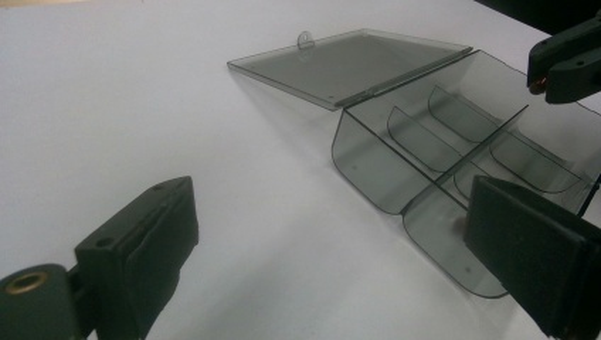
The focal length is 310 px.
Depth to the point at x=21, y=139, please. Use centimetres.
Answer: 17.4 centimetres, roughly.
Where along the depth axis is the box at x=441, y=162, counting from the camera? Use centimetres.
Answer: The camera is 22.4 centimetres from the box at x=441, y=162.
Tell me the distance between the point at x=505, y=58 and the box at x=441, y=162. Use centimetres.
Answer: Estimated: 25.1 centimetres.
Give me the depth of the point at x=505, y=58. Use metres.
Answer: That's 0.376 metres.
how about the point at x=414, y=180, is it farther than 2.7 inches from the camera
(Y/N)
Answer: Y
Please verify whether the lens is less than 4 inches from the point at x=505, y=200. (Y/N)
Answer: Y
